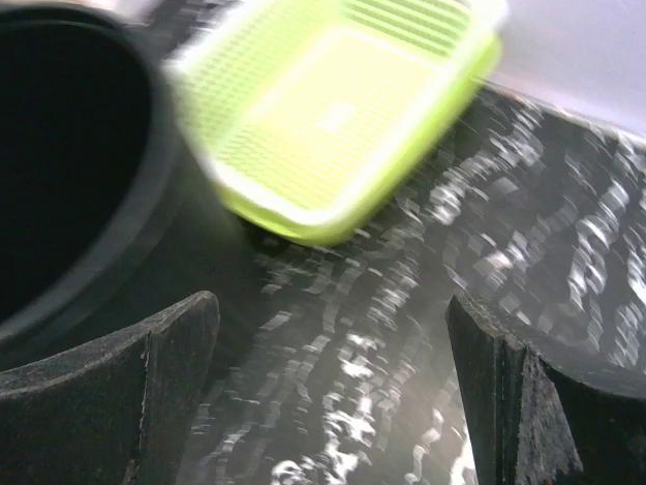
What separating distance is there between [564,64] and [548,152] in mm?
102

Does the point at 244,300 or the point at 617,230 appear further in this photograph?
the point at 617,230

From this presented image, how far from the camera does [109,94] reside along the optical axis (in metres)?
0.333

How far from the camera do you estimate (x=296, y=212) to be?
397mm

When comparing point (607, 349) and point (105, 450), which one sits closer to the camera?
point (105, 450)

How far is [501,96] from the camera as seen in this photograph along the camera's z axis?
1.799 ft

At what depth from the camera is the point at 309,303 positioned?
47.0 centimetres

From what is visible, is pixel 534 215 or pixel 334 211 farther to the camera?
pixel 534 215

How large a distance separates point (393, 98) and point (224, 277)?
1.097ft

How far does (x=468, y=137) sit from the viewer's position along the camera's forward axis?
0.529m

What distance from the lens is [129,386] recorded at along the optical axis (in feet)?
0.297

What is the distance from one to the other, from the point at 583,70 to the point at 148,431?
0.564m

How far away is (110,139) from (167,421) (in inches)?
12.54

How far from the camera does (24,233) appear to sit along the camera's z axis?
40.3cm

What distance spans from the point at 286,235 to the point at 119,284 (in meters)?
0.211

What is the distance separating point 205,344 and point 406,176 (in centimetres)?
41.8

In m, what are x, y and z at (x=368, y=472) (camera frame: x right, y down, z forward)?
(0.041, 0.204, 0.392)

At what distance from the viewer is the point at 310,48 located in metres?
0.610

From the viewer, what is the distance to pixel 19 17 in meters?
0.305

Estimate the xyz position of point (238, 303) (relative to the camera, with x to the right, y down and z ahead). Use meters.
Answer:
(-0.074, 0.054, 0.402)

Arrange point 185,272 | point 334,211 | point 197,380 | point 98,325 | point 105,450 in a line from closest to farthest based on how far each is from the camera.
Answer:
point 105,450, point 197,380, point 98,325, point 185,272, point 334,211

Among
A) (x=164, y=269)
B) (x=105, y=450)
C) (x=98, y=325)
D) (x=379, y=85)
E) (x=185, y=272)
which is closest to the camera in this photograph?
(x=105, y=450)

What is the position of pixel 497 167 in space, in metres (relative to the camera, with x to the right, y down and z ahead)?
(0.202, -0.087, 0.505)
